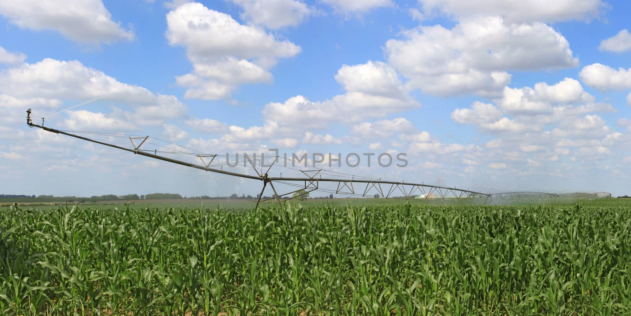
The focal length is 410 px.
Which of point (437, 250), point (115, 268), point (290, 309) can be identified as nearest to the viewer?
point (290, 309)

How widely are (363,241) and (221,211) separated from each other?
18.8 ft

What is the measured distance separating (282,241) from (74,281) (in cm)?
346

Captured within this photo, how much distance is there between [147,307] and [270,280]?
1.94 meters

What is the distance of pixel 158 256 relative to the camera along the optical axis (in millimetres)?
7262

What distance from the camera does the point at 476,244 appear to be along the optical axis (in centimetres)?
748

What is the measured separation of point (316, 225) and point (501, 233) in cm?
494

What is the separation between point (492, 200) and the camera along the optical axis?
46.2m

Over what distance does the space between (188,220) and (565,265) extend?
7163 millimetres

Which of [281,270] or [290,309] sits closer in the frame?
[290,309]

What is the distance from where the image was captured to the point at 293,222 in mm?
8055

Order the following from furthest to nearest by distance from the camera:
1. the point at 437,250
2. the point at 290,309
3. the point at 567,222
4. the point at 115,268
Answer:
the point at 567,222 → the point at 437,250 → the point at 115,268 → the point at 290,309

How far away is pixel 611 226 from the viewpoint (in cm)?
1083

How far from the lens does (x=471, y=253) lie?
788cm

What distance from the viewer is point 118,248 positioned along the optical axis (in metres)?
7.01

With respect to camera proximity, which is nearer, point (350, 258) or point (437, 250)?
point (350, 258)

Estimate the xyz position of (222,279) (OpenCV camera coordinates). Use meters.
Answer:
(-1.64, 2.13, 7.23)

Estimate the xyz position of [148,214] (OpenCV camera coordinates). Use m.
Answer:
(-5.37, 1.81, 13.20)

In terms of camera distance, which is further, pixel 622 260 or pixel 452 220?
pixel 452 220

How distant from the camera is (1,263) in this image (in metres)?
6.95

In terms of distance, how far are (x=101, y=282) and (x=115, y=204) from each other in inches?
228

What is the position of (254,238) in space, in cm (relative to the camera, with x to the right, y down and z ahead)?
(-116, 154, 785)

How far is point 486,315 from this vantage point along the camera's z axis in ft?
20.4
